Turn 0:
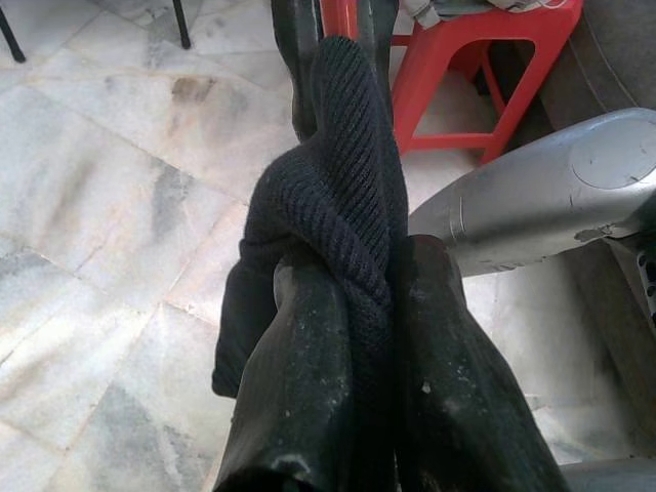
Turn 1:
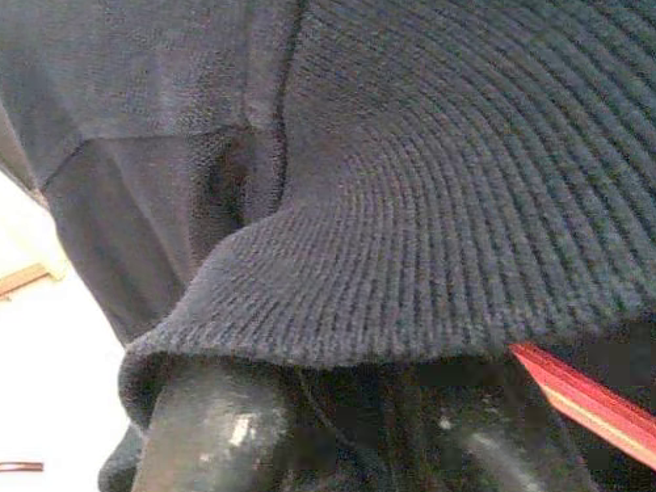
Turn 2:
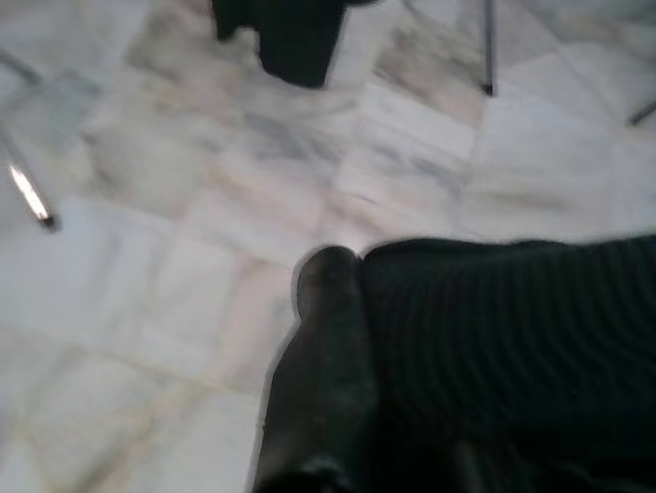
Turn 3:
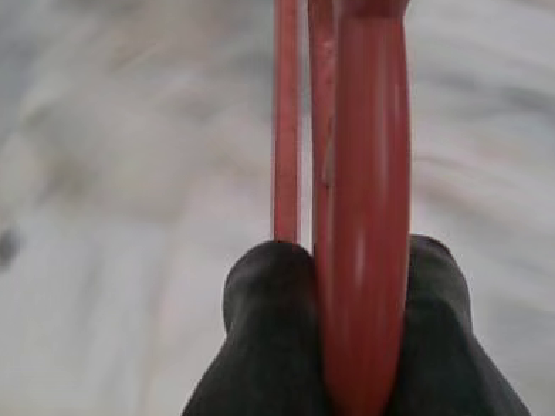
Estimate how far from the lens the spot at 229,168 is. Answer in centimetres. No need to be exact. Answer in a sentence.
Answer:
Its depth is about 83 cm.
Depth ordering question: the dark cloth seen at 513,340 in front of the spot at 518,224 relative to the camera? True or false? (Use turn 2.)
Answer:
True
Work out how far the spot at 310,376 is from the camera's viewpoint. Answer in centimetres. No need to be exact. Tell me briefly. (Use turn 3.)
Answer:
6 cm, roughly.
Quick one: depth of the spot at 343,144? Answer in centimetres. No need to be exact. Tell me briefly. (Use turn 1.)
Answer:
Around 7 cm.
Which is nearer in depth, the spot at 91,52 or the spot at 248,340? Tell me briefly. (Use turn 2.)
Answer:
Looks like the spot at 248,340.
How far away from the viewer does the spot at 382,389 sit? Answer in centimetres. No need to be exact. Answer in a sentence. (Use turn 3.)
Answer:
The spot at 382,389 sits about 6 cm away.
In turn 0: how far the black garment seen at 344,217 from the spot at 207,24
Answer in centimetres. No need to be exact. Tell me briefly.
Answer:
Close to 124 cm.
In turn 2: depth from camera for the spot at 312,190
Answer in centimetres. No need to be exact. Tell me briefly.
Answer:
Roughly 87 cm from the viewpoint.
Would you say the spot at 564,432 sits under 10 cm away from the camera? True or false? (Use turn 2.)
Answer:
True
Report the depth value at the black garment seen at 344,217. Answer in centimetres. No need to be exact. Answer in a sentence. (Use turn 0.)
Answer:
It's 8 cm away.
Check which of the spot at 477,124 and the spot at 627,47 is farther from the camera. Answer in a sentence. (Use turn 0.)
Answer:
The spot at 477,124 is further.
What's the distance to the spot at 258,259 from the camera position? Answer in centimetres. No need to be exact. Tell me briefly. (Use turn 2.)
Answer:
Depth: 79 cm.
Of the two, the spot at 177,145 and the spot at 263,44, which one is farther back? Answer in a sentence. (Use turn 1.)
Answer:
The spot at 177,145 sits farther back.
